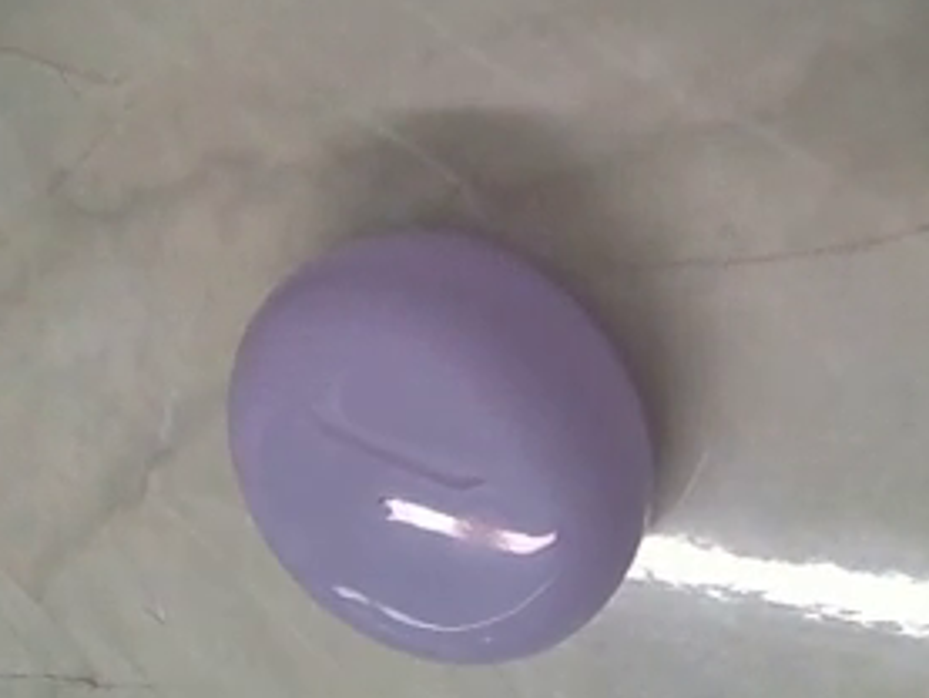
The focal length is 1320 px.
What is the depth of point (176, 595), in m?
0.192
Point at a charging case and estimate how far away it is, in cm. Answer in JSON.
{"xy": [441, 447], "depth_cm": 13.2}
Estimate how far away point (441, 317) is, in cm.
12.7
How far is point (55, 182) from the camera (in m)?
0.174
